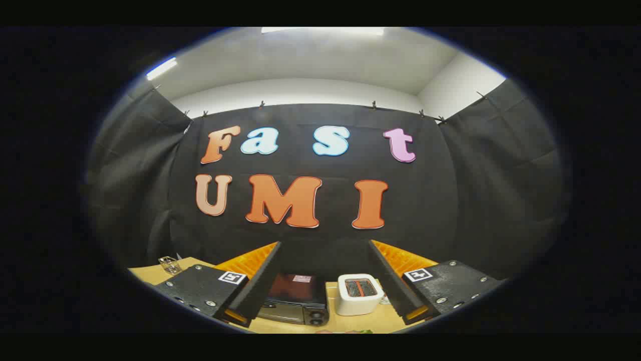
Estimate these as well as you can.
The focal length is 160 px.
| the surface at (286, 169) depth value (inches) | 28.5 |
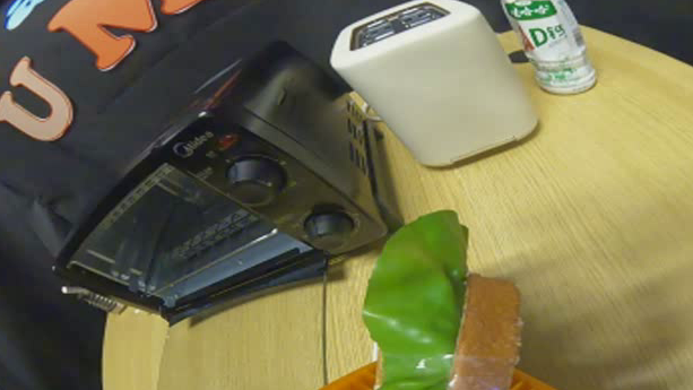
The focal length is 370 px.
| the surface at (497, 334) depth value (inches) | 3.4 |
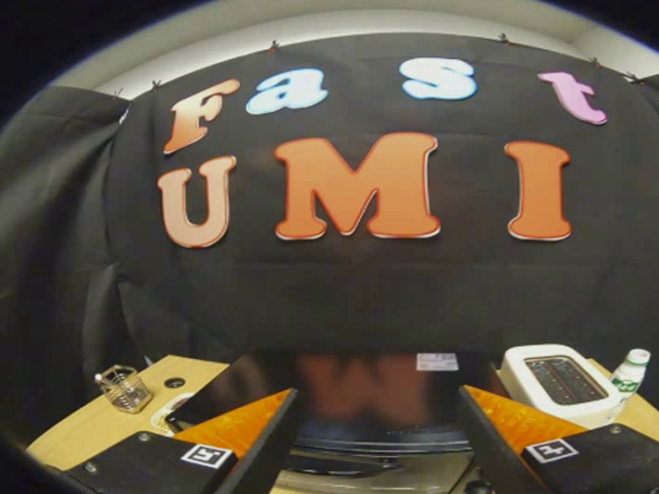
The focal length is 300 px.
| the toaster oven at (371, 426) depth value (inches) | 9.6 |
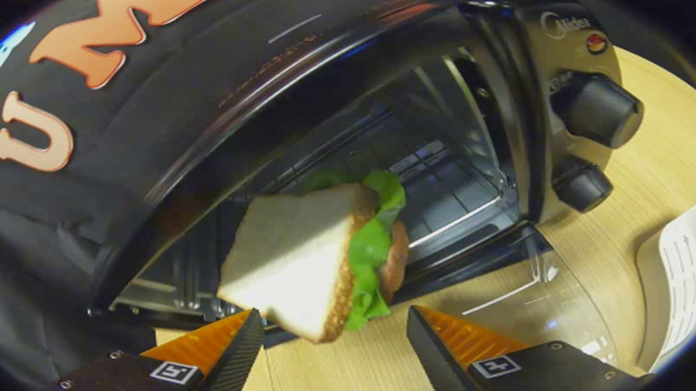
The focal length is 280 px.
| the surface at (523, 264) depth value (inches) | 6.4 |
